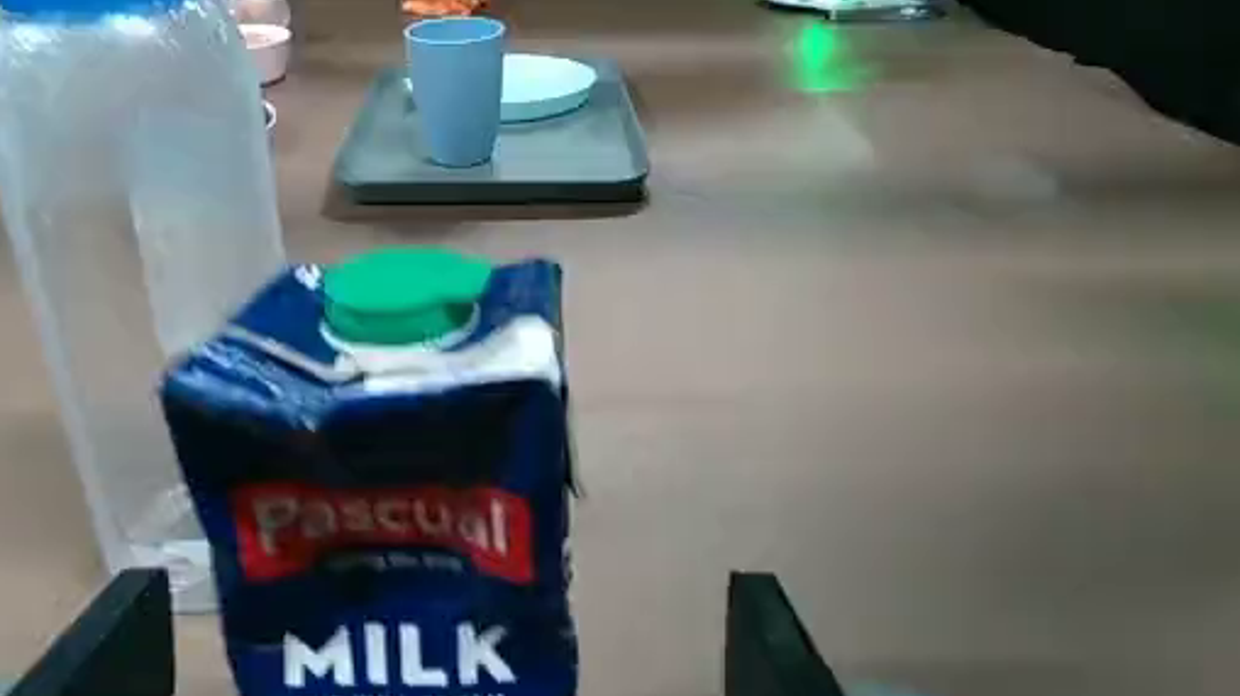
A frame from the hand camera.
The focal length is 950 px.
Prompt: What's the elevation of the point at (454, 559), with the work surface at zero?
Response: 16.2 cm

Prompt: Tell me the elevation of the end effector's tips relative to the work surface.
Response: 16.9 cm

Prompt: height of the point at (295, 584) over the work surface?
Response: 15.6 cm

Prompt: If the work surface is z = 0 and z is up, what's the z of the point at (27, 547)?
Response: 0.0 cm

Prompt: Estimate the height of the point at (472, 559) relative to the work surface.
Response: 16.2 cm

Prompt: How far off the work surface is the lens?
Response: 28.7 cm

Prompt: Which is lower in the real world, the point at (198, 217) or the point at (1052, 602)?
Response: the point at (1052, 602)

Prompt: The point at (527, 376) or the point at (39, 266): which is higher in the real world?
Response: the point at (527, 376)

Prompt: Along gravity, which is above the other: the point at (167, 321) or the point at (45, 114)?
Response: the point at (45, 114)

